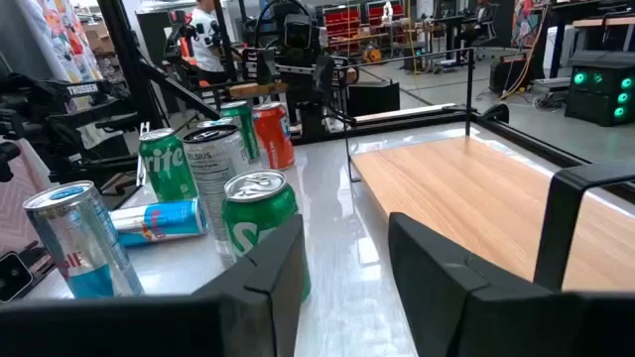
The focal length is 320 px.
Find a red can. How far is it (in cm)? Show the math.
Location: (272, 124)
Endpoints: (260, 138), (290, 133)
Size in pixels = √((290 − 260)² + (138 − 133)²) = 30 px
True size ≈ 5.6 cm
Depth = focal length × true size / size in pixels = 320 × 5.6 / 30 = 59.7 cm
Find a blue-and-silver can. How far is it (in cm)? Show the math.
Location: (164, 221)
Endpoints: (156, 203), (162, 240)
Size in pixels = √((162 − 156)² + (240 − 203)²) = 37 px
True size ≈ 5.0 cm
Depth = focal length × true size / size in pixels = 320 × 5.0 / 37 = 43.2 cm
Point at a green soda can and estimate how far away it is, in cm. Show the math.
Location: (259, 203)
Endpoints: (225, 226), (285, 179)
Size in pixels = √((285 − 225)² + (226 − 179)²) = 76 px
True size ≈ 6.0 cm
Depth = focal length × true size / size in pixels = 320 × 6.0 / 76 = 25.3 cm
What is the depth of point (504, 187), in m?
0.353
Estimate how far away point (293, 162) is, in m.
0.632
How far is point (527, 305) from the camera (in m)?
0.042
